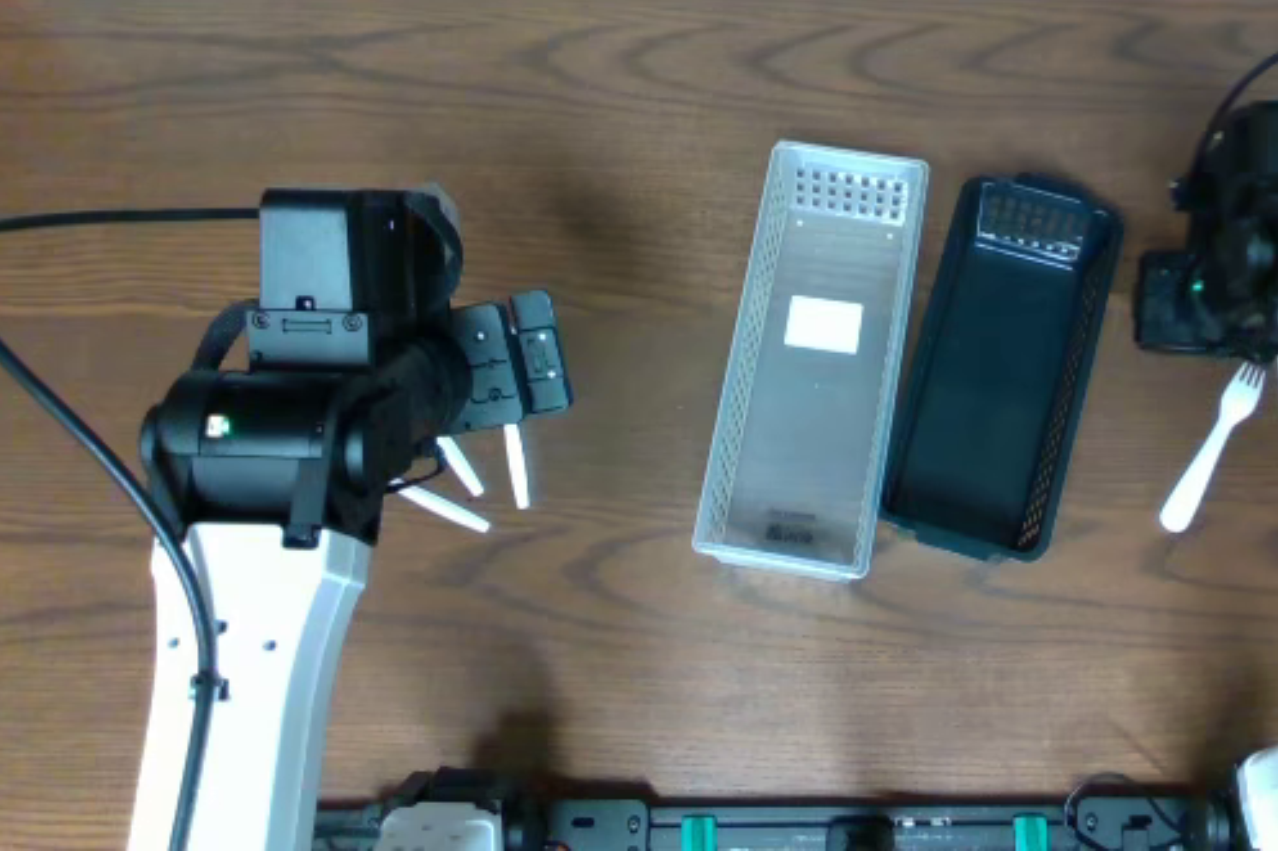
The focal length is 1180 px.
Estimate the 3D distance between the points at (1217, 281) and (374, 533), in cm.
50.9
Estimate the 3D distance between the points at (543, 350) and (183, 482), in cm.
22.6
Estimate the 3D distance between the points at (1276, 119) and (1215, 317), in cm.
12.7
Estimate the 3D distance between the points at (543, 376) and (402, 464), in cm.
15.1
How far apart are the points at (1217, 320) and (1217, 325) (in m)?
0.007
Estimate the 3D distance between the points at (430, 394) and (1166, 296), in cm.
48.8
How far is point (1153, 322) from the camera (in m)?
0.787
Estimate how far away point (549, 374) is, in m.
0.629
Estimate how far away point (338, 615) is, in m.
0.447
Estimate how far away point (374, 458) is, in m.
0.454
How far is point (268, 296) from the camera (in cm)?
48.0
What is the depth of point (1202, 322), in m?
0.759
